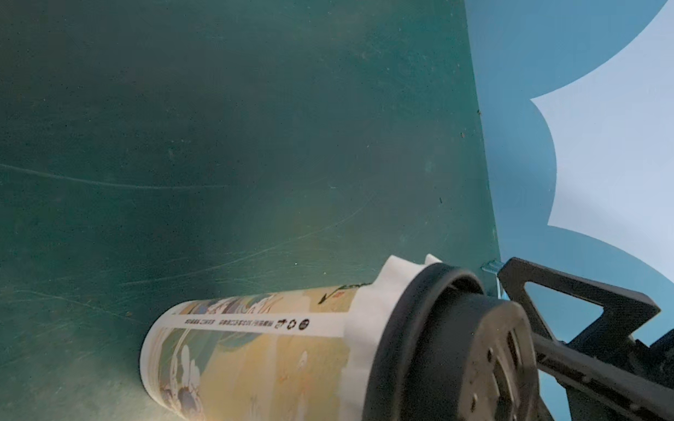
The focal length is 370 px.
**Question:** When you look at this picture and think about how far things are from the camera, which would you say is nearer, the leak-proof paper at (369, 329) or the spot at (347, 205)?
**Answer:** The leak-proof paper at (369, 329)

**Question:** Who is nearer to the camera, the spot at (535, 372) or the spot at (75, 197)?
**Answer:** The spot at (535, 372)

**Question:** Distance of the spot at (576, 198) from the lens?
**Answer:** 55.4cm

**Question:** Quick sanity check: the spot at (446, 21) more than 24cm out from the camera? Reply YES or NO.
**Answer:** YES

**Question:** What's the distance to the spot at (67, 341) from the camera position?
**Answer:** 18.1cm

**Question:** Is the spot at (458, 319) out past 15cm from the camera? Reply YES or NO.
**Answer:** NO

